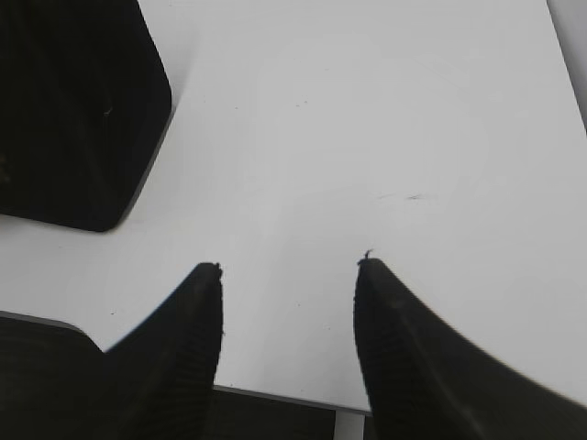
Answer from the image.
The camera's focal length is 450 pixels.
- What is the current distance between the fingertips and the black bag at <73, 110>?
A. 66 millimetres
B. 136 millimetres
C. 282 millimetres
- C
